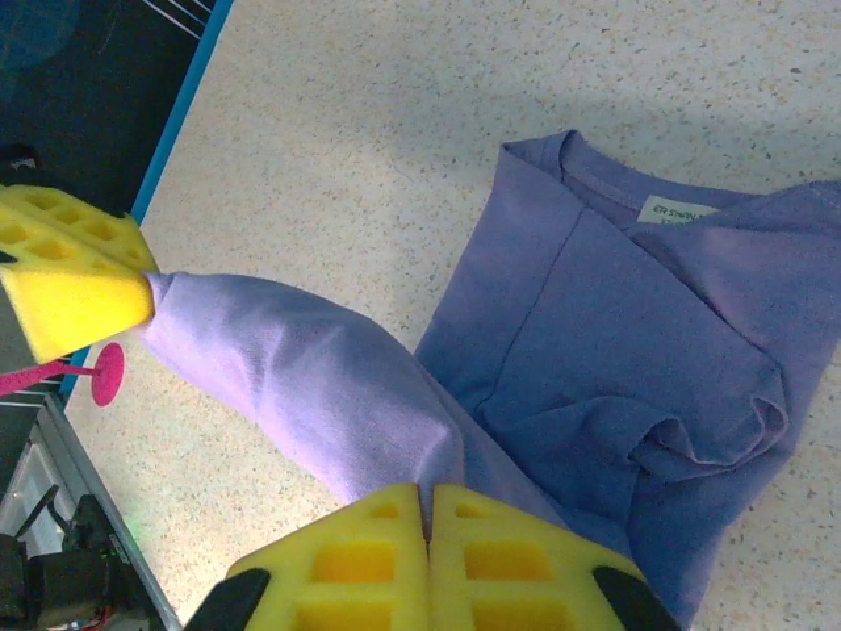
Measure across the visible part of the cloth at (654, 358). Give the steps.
Real size ~ 19.1 cm
Opposite edges: (455, 274), (804, 421)
Size in pixels = sqrt((804 - 455)**2 + (421 - 274)**2) = 379 px
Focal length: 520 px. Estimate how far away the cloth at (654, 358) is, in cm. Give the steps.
Depth = focal length * real size / size in pixels = 520 * 19.1 / 379 = 26.2 cm
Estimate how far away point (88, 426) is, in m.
0.603
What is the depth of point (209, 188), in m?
0.552
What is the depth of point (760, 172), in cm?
24.5
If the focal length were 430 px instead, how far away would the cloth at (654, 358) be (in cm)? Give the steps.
Depth = focal length * real size / size in pixels = 430 * 19.1 / 379 = 21.7 cm
